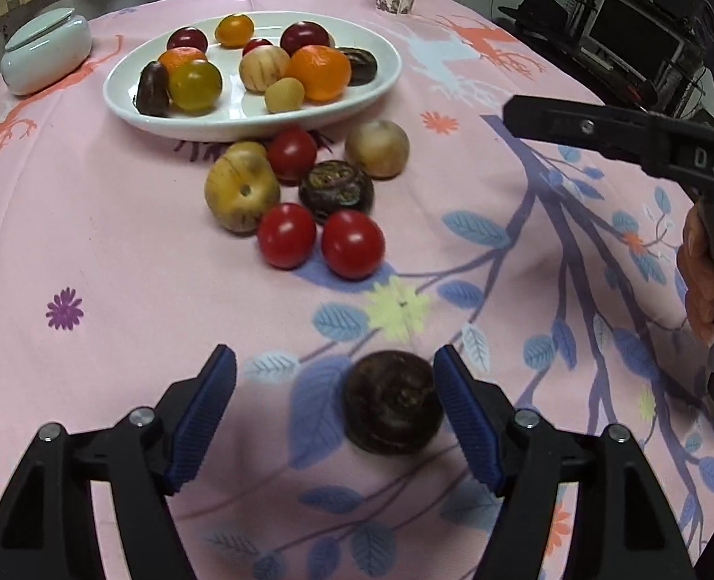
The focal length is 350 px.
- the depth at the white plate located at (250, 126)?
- Its depth is about 16.9 cm.
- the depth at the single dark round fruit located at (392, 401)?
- Its depth is about 12.0 cm.
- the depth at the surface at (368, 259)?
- Its depth is about 15.6 cm.
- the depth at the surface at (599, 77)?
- Its depth is about 80.5 cm.
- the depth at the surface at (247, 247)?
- Its depth is about 16.9 cm.
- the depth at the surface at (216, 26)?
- Its depth is about 25.7 cm.
